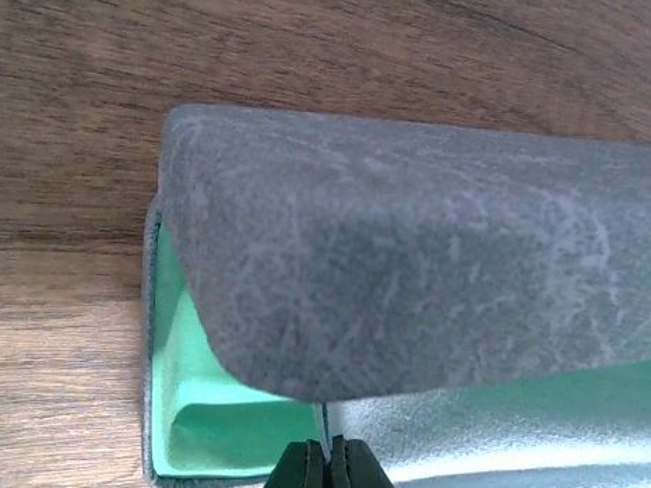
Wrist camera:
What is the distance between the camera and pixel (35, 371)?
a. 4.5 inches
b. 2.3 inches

a

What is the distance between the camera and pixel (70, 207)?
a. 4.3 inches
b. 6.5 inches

a

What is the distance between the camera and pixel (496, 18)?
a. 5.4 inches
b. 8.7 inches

a

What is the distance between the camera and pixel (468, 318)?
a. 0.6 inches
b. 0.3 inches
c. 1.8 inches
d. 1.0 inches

c

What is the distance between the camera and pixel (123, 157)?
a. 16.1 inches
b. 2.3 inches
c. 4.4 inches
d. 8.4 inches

c

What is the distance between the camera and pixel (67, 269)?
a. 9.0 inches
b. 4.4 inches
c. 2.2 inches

b

